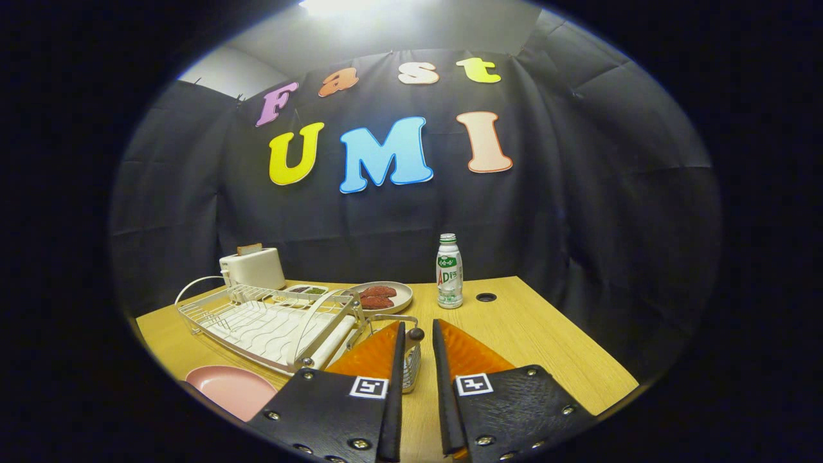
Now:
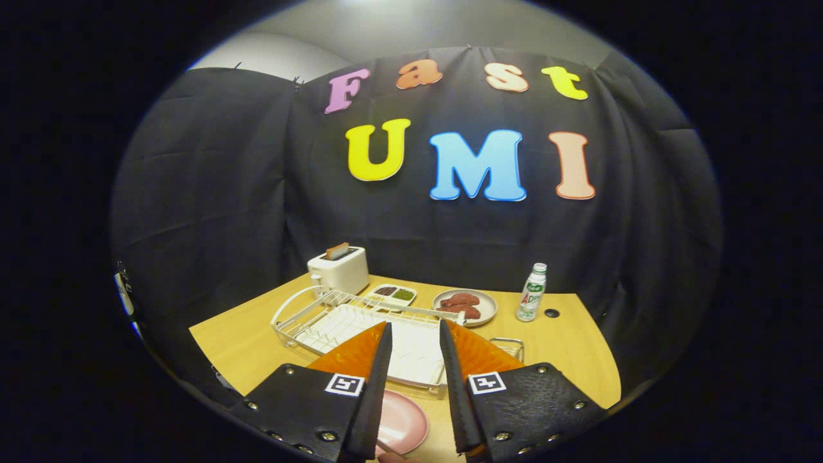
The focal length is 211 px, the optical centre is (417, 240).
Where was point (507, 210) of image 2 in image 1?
[417, 193]
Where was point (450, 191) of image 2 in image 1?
[358, 183]
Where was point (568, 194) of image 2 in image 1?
[481, 168]
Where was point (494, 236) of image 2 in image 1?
[406, 223]
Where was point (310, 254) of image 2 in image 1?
hidden
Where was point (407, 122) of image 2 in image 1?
[322, 125]
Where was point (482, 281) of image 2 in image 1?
[401, 272]
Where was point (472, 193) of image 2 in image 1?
[378, 181]
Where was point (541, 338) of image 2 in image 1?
[473, 326]
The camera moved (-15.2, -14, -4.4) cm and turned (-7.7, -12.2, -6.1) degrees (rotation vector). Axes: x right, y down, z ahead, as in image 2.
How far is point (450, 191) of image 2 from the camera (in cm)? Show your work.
In image 1: (358, 183)
Lens distortion: too large to triangulate
Depth by eye ≈ 73.4 cm
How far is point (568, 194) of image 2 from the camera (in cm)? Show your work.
In image 1: (481, 168)
Lens distortion: too large to triangulate
Depth by eye ≈ 59.7 cm
